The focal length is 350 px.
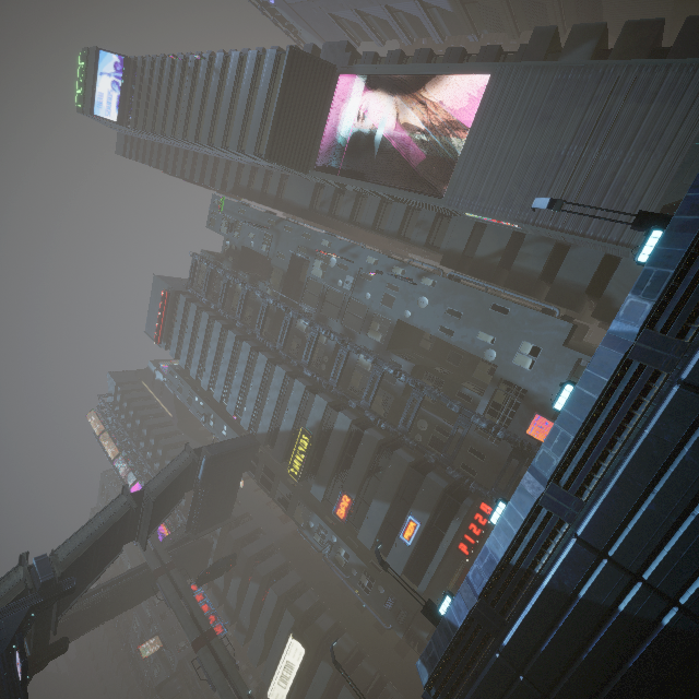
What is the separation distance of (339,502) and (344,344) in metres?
14.1

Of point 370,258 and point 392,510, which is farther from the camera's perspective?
point 370,258

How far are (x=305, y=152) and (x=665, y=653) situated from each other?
3839 cm

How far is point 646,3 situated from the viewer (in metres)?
37.2

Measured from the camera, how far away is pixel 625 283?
21828mm

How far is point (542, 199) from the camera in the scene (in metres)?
14.9

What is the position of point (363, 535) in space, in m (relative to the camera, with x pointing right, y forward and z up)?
(1.15, 29.48, -15.71)

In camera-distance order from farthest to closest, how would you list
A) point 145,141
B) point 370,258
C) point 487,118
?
point 145,141 > point 370,258 > point 487,118

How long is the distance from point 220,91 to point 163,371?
46.6 metres

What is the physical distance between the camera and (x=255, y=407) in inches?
1502

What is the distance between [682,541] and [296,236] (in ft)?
117

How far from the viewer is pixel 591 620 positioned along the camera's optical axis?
11.6 m

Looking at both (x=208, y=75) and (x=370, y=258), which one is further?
(x=208, y=75)

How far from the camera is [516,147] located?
2261 cm

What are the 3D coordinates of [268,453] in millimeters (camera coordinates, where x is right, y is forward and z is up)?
(-9473, 40688, -12143)

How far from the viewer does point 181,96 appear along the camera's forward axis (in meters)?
42.3

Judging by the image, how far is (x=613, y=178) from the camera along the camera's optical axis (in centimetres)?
1962

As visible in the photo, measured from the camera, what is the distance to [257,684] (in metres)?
55.3

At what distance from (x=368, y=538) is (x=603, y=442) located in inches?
893

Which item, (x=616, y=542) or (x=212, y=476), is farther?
(x=212, y=476)

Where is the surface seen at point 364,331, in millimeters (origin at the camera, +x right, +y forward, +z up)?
(1363, 32312, 1666)

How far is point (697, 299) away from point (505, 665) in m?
14.5

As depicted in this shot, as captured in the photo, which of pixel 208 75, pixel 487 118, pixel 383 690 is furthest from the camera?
pixel 208 75
